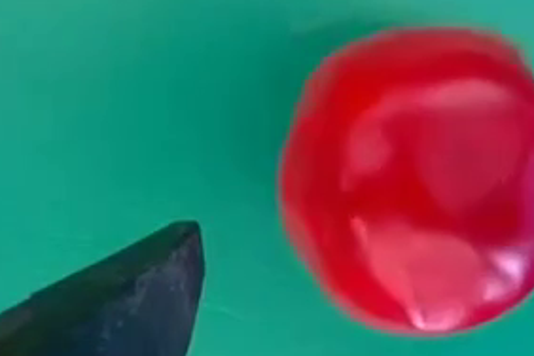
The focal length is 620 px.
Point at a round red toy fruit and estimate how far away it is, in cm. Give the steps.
Pixel: (432, 177)
Edge pixels: (431, 29), (431, 332)
Size in pixels = 332 - 29 = 303 px
True size: about 6.3 cm
Depth = focal length * true size / size in pixels = 620 * 6.3 / 303 = 12.9 cm
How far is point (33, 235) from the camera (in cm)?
16.5
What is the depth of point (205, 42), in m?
0.16
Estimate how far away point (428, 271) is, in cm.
12.2
